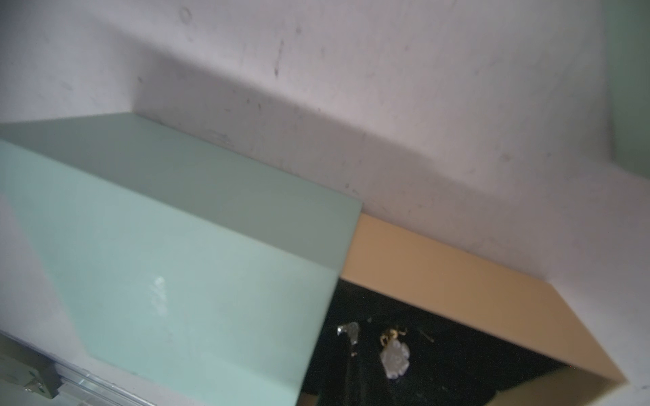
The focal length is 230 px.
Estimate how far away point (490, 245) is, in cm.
7.8
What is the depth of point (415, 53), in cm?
5.9
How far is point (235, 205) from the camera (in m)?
0.061
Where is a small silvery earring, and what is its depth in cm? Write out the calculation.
Pixel: (396, 353)
Edges: (394, 328), (395, 379)
Size in the image = sqrt((395 - 394)**2 + (379 - 328)**2) = 51 px
Real size ~ 2.0 cm
Depth = focal length * real size / size in the image = 230 * 2.0 / 51 = 9.0 cm
